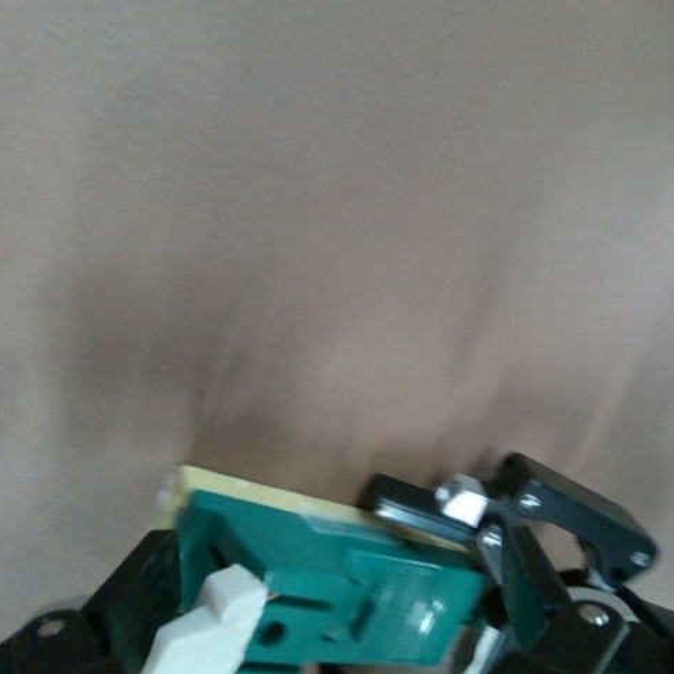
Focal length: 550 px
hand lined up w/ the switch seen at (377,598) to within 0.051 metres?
Yep
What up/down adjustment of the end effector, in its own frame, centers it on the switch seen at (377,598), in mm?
31 millimetres down
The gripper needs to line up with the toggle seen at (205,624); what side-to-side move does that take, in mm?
29 millimetres to the left
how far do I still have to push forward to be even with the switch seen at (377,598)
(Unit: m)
Around 0.017 metres
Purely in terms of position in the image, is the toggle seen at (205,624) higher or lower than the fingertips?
Lower
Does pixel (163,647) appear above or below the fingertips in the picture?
Below
